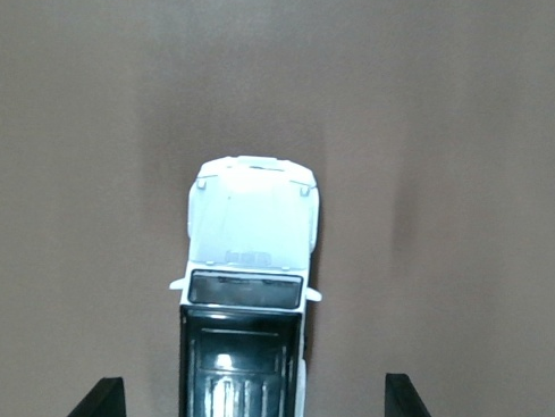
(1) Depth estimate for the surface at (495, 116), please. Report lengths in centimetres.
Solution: I'd say 18.4 centimetres.
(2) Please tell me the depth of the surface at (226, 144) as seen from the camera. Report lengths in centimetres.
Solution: Its depth is about 18.9 centimetres.
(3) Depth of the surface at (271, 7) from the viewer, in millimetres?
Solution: 181 millimetres, roughly.
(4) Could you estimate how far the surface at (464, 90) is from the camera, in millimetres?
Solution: Close to 183 millimetres.
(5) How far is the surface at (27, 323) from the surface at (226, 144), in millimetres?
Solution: 125 millimetres or so.
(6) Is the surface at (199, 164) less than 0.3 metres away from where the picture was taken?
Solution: Yes
